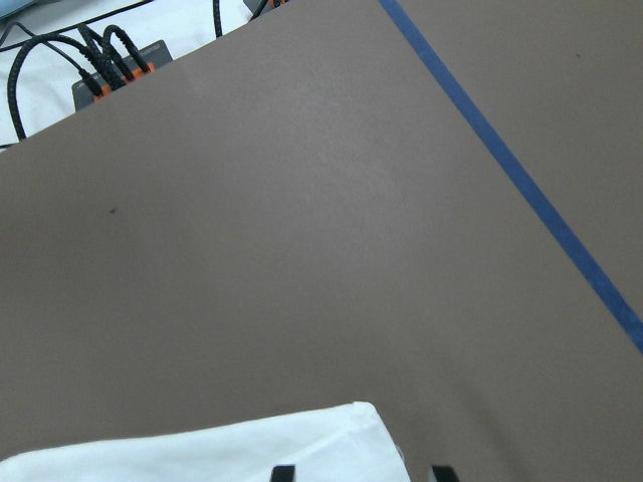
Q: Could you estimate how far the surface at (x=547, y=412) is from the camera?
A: 22.3 cm
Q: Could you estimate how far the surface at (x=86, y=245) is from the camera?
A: 27.4 cm
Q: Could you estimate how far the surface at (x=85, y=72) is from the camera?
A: 36.5 cm
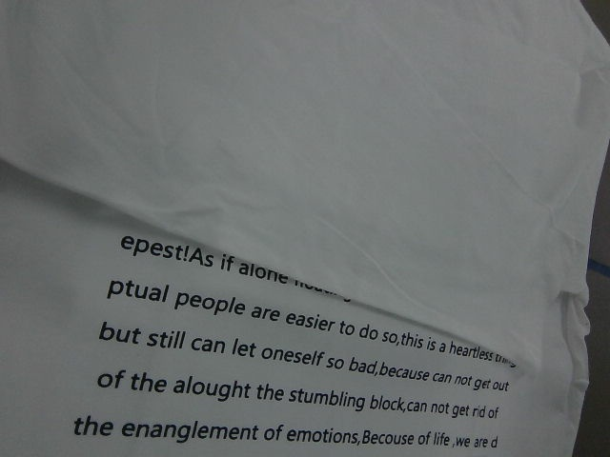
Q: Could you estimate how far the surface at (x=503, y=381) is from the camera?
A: 35.9 cm
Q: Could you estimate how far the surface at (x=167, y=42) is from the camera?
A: 23.2 cm
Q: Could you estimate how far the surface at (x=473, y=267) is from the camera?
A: 33.9 cm
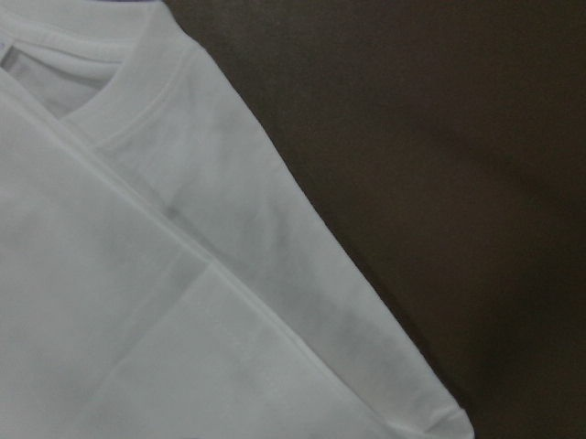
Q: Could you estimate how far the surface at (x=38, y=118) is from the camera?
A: 19.7 cm
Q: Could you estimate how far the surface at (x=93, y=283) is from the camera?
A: 19.0 cm
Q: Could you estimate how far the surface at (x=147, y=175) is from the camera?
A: 18.7 cm
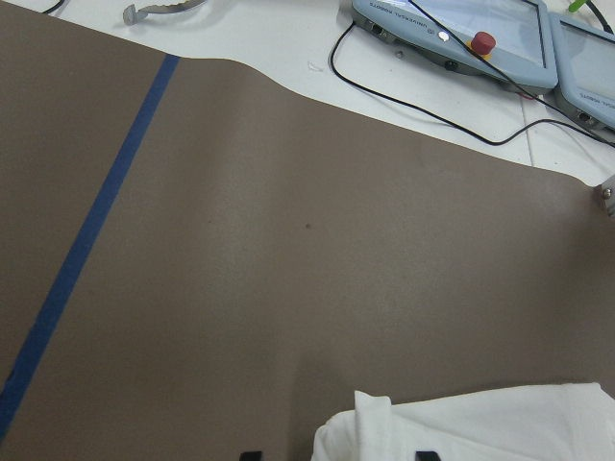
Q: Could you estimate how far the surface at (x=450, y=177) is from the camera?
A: 34.6 cm
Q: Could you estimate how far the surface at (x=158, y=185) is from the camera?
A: 27.3 cm
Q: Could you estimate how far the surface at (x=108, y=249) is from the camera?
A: 24.5 cm
